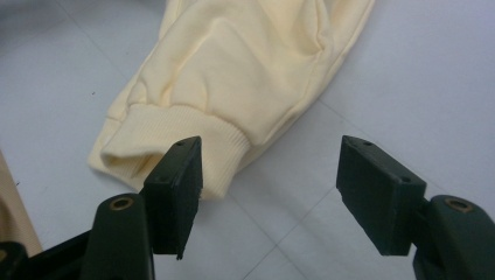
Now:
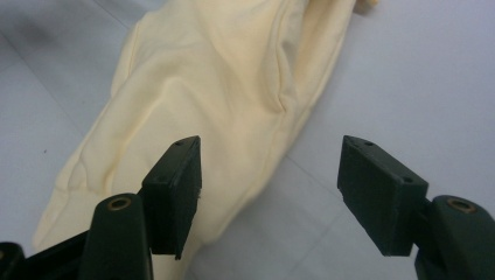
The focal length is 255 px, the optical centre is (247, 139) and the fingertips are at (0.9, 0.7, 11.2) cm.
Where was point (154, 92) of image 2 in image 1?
[204, 28]
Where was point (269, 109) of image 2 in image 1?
[306, 51]
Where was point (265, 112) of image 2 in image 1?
[302, 54]
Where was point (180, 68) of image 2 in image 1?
[227, 9]
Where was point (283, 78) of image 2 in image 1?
[321, 21]
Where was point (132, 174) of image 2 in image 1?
[187, 92]
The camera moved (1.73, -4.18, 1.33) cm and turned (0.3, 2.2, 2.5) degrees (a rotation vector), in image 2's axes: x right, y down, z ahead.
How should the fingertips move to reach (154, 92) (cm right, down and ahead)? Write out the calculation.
Match in image 1: (204, 28)
Lens distortion: small
With the camera's turn undone = (204, 28) rotated by (-0.3, -2.2, -2.5) degrees = (189, 31)
Disparity in y = 31 - 92 = -61 px
Pixels from centre = 31 - 139 = -108 px
Depth = (focal length × move down - pixels from centre × move ahead) / disparity = (255 × (-4.18) - (-108) × 1.33) / (-61) = (-1065.9 - (-143.64)) / (-61) = -922.26 / (-61) = 15.1 cm
Right of the camera = (x - centre x) × depth / focal length = (154 - 247) × 15.1 / 255 = -5.5 cm
Down from the camera = (y - centre y) × depth / focal length = (92 - 139) × 15.1 / 255 = -2.8 cm
Offset = (right, down, depth) - fingertips = (-5.5, -2.8, 15.1) - (0.9, 0.7, 11.2) = (-6.4, -3.5, 3.9) cm
Between the fingers? no
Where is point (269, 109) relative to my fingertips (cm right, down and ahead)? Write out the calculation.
Match in image 1: (306, 51)
Lens distortion: small
With the camera's turn undone = (306, 51) rotated by (-0.3, -2.2, -2.5) degrees = (292, 51)
Disparity in y = 51 - 109 = -58 px
Pixels from centre = 51 - 139 = -88 px
Depth = (focal length × move down - pixels from centre × move ahead) / disparity = (255 × (-4.18) - (-88) × 1.33) / (-58) = (-1065.9 - (-117.04)) / (-58) = -948.86 / (-58) = 16.4 cm
Right of the camera = (x - centre x) × depth / focal length = (269 - 247) × 16.4 / 255 = 1.4 cm
Down from the camera = (y - centre y) × depth / focal length = (109 - 139) × 16.4 / 255 = -1.9 cm
Offset = (right, down, depth) - fingertips = (1.4, -1.9, 16.4) - (0.9, 0.7, 11.2) = (0.5, -2.6, 5.2) cm
Between the fingers? no
